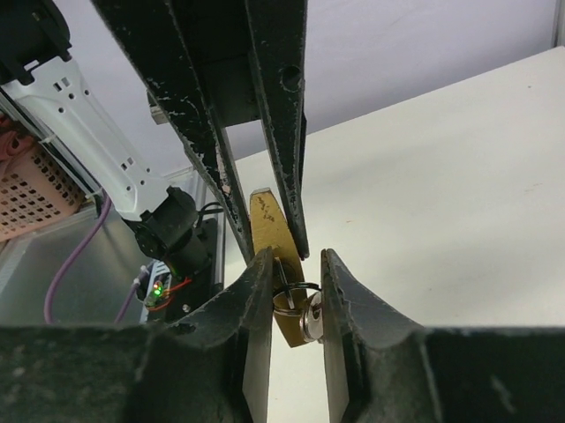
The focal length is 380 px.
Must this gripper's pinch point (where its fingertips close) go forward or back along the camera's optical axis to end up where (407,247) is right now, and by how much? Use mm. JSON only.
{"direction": "forward", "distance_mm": 347}

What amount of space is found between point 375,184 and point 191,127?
1.634ft

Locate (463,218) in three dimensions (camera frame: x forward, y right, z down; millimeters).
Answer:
(499, 244, 9)

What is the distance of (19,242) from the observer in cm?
87.6

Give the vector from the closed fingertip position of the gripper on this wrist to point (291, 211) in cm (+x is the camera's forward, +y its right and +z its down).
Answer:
(1.3, -0.2, -1.7)

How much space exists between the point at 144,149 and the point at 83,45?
220 millimetres

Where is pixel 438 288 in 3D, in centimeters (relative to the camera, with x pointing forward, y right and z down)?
(43.8, 18.3, 9.1)

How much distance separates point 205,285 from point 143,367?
548 millimetres

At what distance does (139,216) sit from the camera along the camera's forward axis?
1.598 feet

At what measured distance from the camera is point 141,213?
489mm

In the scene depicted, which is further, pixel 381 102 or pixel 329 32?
pixel 381 102

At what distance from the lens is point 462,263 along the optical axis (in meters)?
0.451

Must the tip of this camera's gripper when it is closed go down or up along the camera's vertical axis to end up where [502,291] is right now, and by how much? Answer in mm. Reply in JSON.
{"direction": "down", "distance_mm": 71}

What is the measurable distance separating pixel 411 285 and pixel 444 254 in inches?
2.39

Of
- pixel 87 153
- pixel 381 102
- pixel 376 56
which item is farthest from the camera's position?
pixel 381 102

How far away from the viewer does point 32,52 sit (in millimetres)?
381

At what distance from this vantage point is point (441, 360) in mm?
32

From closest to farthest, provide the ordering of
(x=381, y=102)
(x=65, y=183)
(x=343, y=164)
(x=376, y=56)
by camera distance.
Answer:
1. (x=343, y=164)
2. (x=376, y=56)
3. (x=381, y=102)
4. (x=65, y=183)

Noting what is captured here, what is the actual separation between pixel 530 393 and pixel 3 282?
94.9cm

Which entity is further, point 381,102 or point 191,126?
point 381,102

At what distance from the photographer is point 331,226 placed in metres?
0.574

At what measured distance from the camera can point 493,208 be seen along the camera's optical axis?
492mm

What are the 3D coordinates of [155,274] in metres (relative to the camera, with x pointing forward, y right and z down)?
(0.639, -0.208, 0.104)

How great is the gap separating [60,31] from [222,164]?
35.2 centimetres

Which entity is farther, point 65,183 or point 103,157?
point 65,183

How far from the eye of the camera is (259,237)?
157 mm

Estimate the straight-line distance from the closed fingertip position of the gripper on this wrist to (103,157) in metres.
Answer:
0.373
